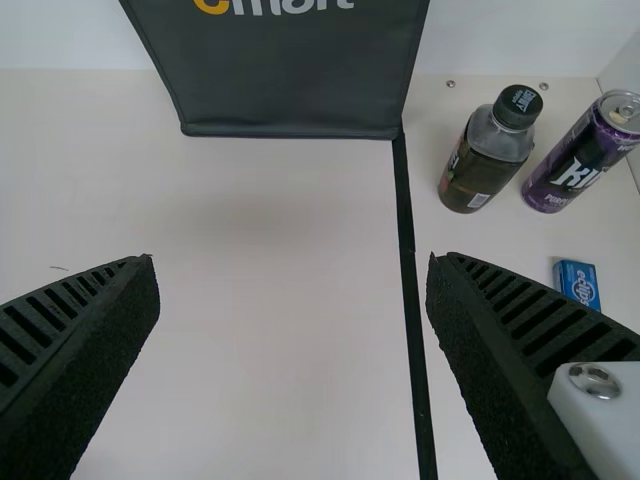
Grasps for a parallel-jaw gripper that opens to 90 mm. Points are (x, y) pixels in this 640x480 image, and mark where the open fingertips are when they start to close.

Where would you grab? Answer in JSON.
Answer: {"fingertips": [[469, 102], [543, 146]]}

